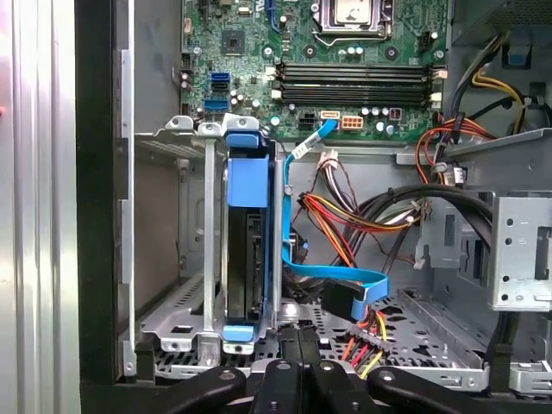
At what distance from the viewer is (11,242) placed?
1.161 feet

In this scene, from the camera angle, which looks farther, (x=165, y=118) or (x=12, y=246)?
(x=12, y=246)

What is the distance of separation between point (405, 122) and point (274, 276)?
208 mm

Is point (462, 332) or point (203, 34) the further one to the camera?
point (203, 34)

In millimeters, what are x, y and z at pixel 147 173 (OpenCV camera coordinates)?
(-97, -28, 255)

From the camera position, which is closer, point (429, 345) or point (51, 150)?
point (429, 345)

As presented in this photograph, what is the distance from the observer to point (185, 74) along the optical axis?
30.9cm

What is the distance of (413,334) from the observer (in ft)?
0.805

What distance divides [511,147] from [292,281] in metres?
0.183

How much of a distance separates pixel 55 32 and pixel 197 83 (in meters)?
0.162

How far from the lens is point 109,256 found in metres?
0.172

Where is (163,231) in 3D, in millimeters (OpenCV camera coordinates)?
(-96, 17, 292)

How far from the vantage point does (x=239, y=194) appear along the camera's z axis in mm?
185

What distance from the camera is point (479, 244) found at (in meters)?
0.324

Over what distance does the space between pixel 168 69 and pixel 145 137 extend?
0.131 metres

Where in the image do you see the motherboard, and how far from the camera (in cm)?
(345,52), 31.5 cm

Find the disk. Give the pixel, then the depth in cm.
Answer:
[246,251], 19.2 cm

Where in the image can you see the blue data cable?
(331, 272)

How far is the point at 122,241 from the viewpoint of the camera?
7.01 inches

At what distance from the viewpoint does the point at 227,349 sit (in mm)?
190
